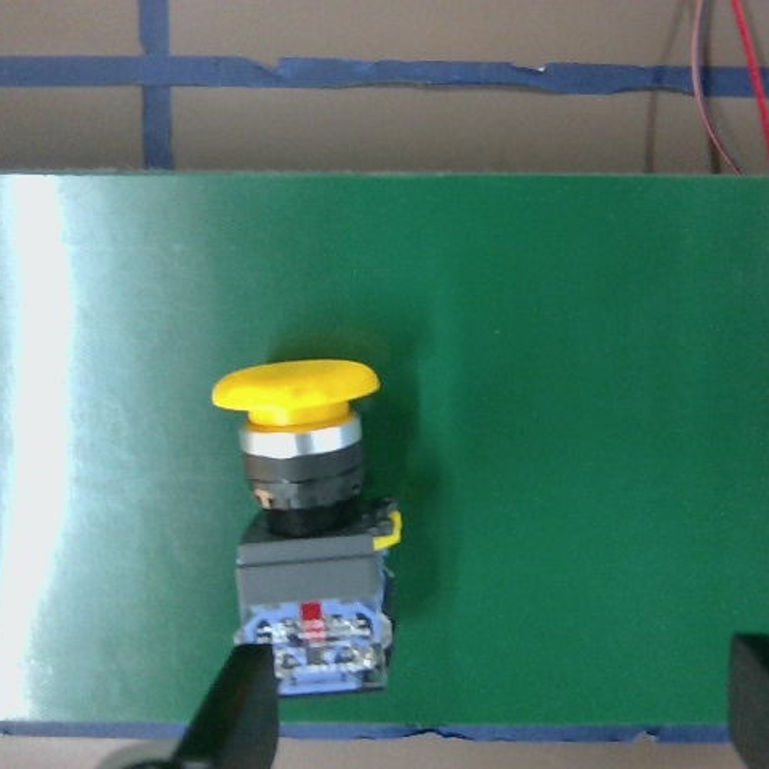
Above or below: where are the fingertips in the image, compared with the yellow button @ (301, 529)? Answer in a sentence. In the image, the fingertips are below the yellow button @ (301, 529).
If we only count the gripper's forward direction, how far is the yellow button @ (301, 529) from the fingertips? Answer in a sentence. The fingertips would draw level with the yellow button @ (301, 529) after a forward move of 1.8 cm.
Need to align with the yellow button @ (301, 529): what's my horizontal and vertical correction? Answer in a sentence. The planar move that aligns the end effector with the yellow button @ (301, 529) is 4.5 cm to the left and 2.2 cm up.
